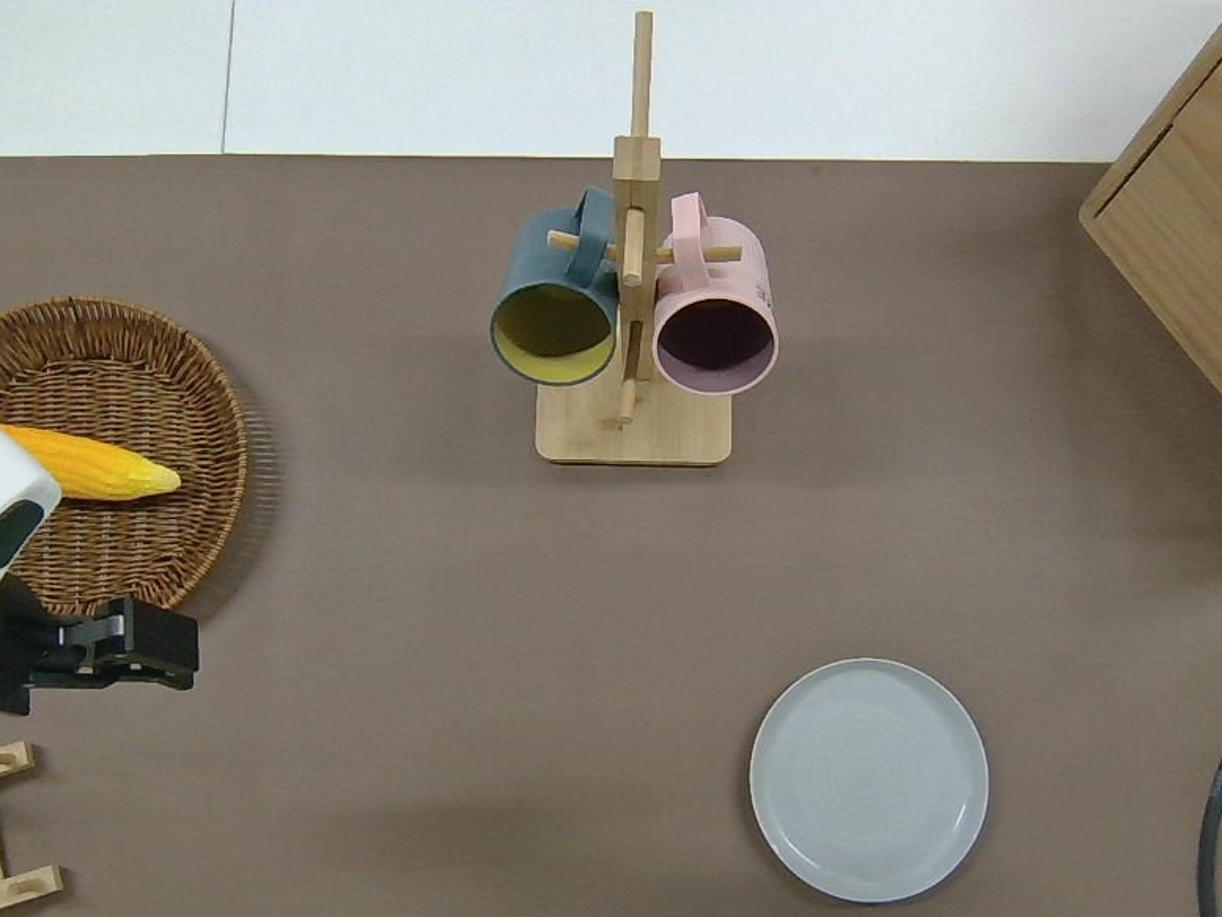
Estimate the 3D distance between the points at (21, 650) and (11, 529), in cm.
7.1
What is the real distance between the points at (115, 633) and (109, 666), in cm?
4.3
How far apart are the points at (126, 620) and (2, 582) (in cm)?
5.3
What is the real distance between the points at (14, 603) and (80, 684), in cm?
7.0
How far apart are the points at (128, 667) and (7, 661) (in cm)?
7.8
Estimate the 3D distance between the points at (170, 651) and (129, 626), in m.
0.030
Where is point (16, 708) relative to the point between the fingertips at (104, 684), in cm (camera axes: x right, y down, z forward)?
-4.2, 1.2, -1.0
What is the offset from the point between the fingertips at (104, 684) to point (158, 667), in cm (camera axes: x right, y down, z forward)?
5.2, -1.4, -4.8
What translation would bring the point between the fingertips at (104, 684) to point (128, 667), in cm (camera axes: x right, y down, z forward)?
4.3, -1.5, -5.9
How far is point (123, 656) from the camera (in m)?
0.503
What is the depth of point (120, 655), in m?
0.500
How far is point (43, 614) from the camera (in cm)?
48.7
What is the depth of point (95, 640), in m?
0.502
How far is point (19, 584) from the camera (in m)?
0.481
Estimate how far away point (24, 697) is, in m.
0.597
